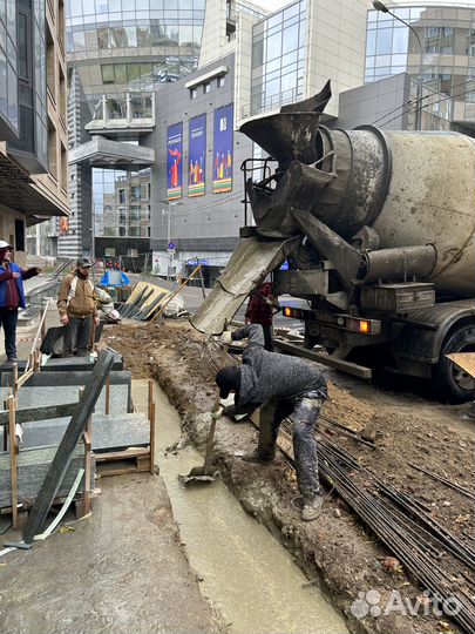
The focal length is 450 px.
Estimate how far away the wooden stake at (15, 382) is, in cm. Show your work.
Edge pixels: (15, 361), (15, 398)
Real size: about 35.7 cm
Size in the image = 398 - 361 = 37 px
Depth = focal length * real size / size in the image = 450 * 35.7 / 37 = 434.2 cm
